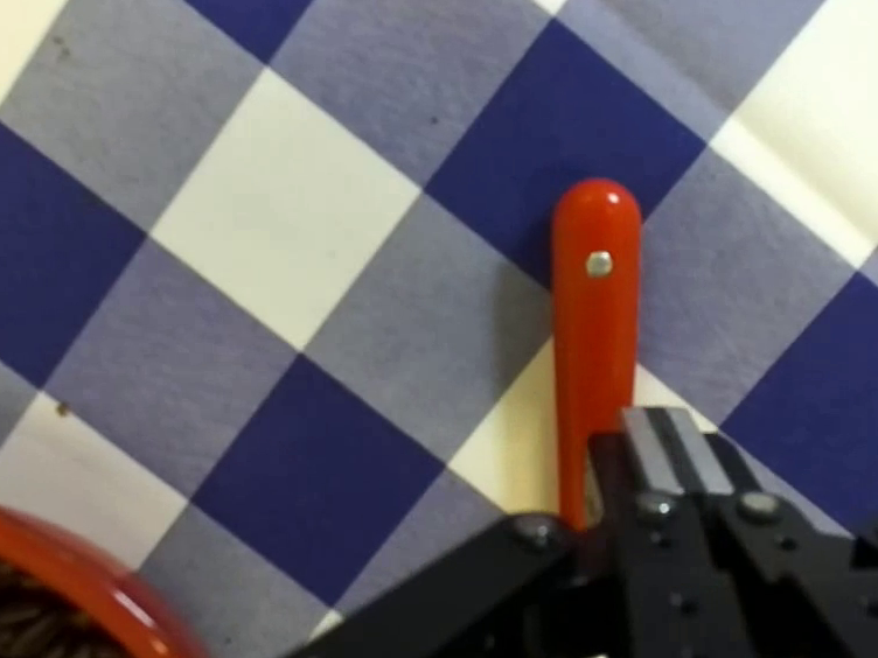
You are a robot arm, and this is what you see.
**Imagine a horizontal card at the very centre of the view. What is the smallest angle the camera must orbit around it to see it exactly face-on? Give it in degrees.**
9

